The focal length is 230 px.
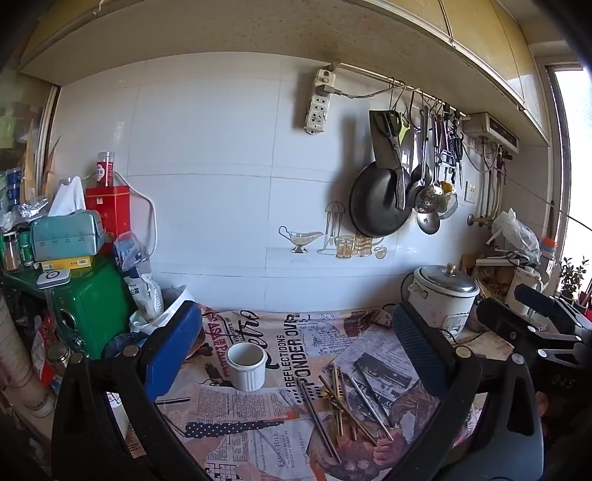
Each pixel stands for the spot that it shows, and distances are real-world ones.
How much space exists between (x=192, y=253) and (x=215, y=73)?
527 millimetres

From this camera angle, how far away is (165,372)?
73mm

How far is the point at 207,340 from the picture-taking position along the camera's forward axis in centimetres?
57.7

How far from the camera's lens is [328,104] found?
54.3cm

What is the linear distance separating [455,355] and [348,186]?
62.4cm

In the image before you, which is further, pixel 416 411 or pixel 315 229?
pixel 315 229

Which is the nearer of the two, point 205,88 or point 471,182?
point 205,88

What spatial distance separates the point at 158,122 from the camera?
1.617ft

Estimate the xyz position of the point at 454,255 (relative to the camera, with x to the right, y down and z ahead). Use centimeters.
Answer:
(68.4, 7.5, 81.8)

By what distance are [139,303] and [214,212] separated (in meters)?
0.316

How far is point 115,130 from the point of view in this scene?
462mm

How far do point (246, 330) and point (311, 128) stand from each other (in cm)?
62.1

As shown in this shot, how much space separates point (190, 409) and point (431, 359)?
49.7 cm

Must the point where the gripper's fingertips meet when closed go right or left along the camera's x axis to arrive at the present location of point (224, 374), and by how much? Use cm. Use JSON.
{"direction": "left", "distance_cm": 17.7}

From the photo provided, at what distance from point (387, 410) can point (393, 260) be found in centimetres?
50.5

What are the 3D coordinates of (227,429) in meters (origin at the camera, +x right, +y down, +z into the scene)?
(-0.137, 0.377, 0.316)

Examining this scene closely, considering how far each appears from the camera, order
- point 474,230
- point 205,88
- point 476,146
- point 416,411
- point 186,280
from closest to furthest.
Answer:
1. point 416,411
2. point 205,88
3. point 186,280
4. point 476,146
5. point 474,230

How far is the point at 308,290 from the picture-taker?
0.709 meters

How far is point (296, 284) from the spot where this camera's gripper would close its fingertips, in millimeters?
576

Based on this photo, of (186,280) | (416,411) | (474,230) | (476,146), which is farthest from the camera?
(474,230)

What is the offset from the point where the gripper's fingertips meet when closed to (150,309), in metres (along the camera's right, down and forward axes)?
(-0.345, 0.132, 0.306)

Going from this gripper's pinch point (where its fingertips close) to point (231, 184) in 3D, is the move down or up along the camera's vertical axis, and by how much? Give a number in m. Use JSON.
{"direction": "up", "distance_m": 0.179}

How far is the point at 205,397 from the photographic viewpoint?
0.383 m

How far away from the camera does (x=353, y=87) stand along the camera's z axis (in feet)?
1.851

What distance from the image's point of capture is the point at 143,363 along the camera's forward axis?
0.215 ft

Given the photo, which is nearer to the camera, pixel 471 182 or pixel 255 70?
pixel 255 70

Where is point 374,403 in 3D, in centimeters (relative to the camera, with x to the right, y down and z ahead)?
(18.0, 38.4, 40.4)
